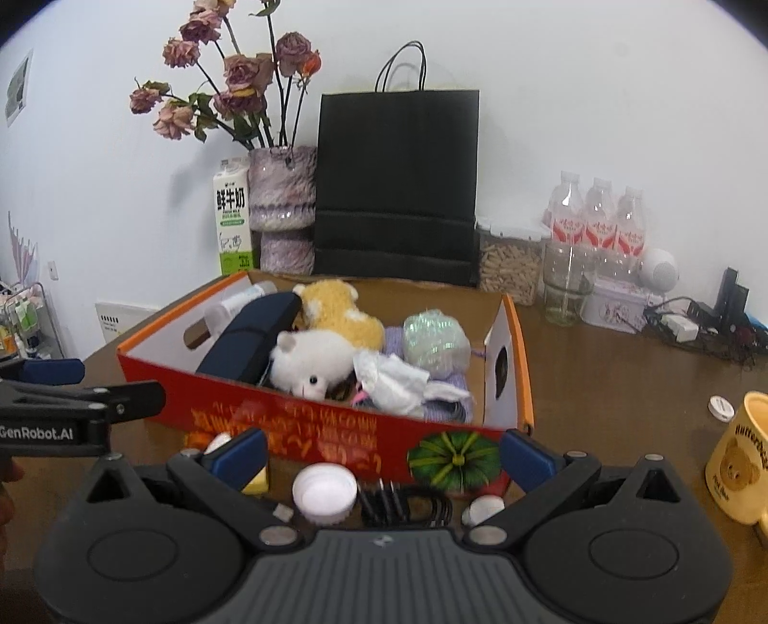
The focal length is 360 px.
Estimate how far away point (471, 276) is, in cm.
53.5
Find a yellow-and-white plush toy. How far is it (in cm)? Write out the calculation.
Location: (329, 306)
Edges: (293, 291), (383, 328)
Apparent size = √((383 - 293)² + (328 - 291)²) = 97 px
Real size ≈ 9.5 cm
Distance from the camera = focal length × real size / apparent size = 360 × 9.5 / 97 = 35.3 cm
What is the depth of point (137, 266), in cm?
84.7
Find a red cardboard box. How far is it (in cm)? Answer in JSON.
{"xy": [401, 449], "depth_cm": 20.7}
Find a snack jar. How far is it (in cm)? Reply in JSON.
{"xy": [510, 252], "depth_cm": 49.8}
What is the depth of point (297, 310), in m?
0.33
